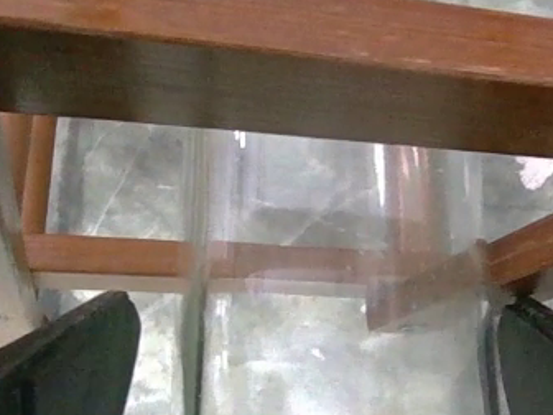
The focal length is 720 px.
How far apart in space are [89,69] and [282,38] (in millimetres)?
20

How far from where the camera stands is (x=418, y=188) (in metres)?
0.116

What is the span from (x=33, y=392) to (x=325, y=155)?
5.6 cm

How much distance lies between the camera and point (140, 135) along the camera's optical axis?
281 millimetres

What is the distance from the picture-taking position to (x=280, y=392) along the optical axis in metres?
0.109

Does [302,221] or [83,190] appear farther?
[83,190]

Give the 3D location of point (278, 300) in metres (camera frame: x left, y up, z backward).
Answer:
(-0.001, -0.014, -0.111)

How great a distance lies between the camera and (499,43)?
0.076 meters

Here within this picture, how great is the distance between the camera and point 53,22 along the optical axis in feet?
0.223

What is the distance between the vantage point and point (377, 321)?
0.112m

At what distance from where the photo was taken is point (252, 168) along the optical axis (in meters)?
0.114

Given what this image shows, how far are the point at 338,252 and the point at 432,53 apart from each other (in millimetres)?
45

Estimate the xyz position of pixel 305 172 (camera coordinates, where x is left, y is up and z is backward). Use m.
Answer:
(-0.005, 0.006, -0.114)

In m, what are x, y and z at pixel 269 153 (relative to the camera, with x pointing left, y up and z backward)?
(0.001, 0.008, -0.114)

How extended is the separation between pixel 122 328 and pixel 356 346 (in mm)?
58

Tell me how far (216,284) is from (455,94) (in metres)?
0.052

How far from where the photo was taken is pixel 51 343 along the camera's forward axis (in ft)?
0.384

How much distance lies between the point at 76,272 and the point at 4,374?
0.204ft

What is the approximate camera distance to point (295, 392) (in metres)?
0.109

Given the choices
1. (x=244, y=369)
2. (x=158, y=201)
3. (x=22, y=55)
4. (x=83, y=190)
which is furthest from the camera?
(x=83, y=190)

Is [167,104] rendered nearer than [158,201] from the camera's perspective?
Yes

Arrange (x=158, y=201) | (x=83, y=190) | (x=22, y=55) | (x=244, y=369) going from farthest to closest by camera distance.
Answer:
1. (x=83, y=190)
2. (x=158, y=201)
3. (x=244, y=369)
4. (x=22, y=55)
